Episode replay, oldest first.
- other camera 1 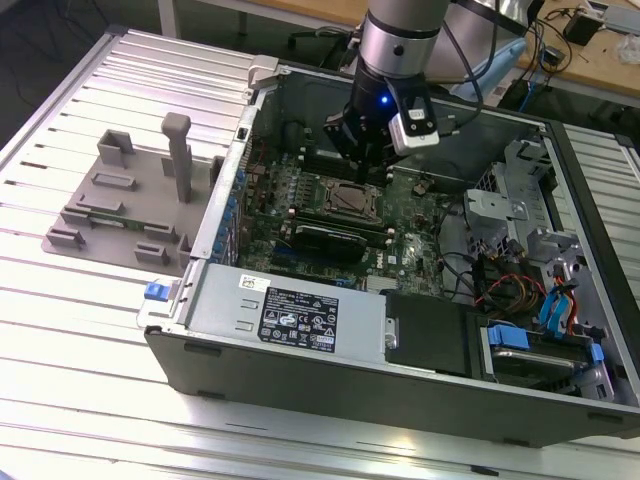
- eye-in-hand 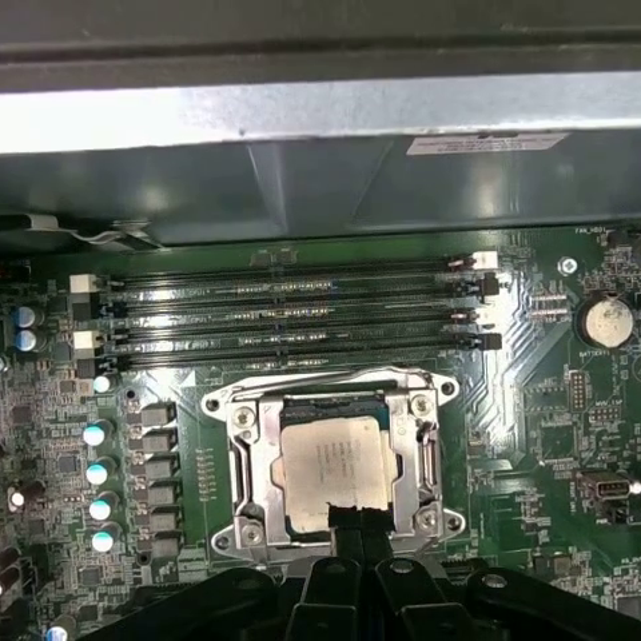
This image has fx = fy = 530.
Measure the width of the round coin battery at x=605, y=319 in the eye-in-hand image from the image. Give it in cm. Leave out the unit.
2.3
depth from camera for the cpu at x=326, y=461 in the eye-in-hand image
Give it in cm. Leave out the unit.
20.7
